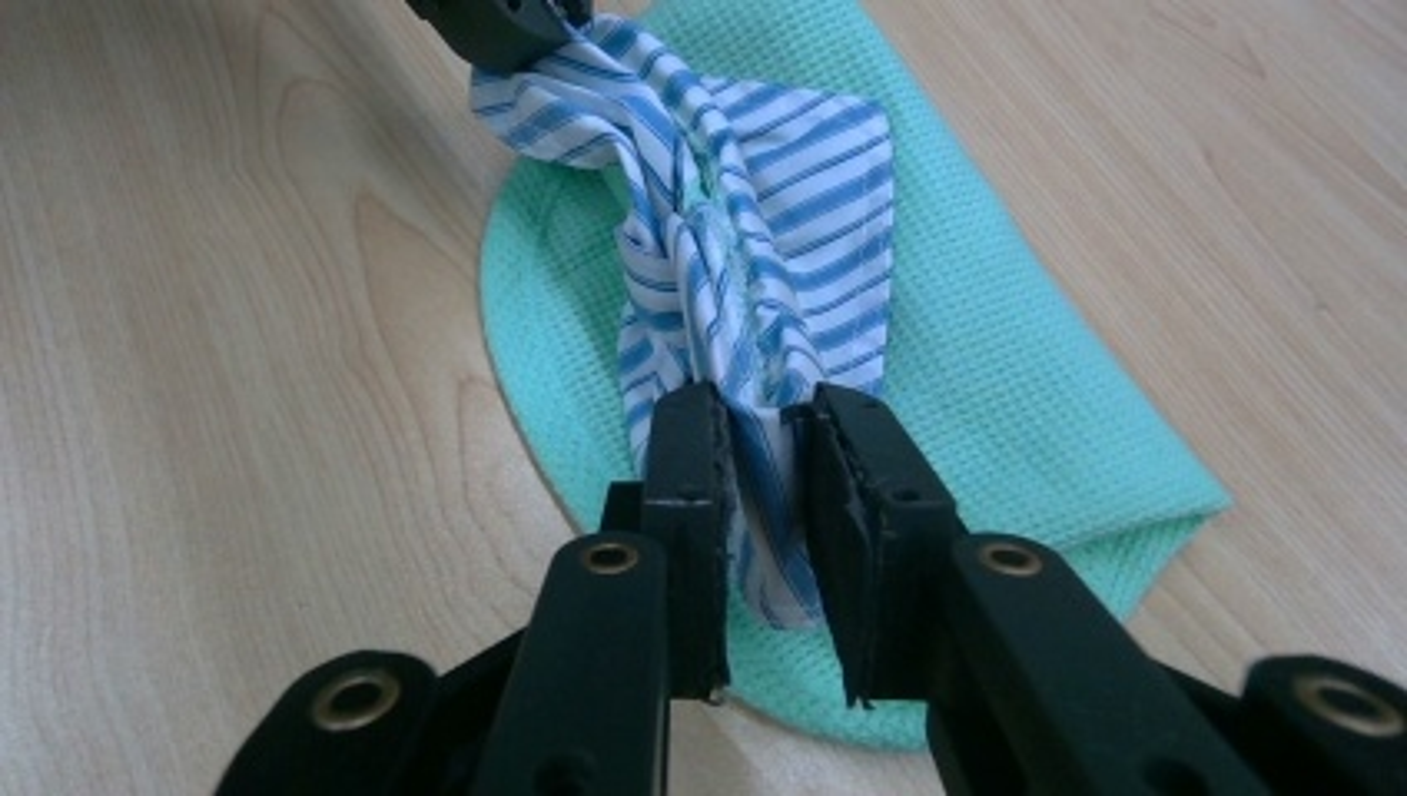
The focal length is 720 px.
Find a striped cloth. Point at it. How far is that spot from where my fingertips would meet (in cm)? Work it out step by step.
Where the fingertips would meet: at (759, 439), depth ~ 11.2 cm
Striped cloth: at (705, 187), depth ~ 12.3 cm
Forward = object depth - fingertip depth = 12.3 - 11.2 = 1.1 cm
Right of the fingertips ~ -0.8 cm
Down from the fingertips ~ -4.2 cm
Straight-line distance = sqrt(forward**2 + right**2 + down**2) = sqrt(1.1**2 + (-0.8)**2 + (-4.2)**2) = 4.4 cm
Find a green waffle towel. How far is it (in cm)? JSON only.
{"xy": [1066, 469], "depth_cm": 15.0}
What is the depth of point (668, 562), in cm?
7.1
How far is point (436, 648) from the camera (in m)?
0.132
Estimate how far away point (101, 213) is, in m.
0.161
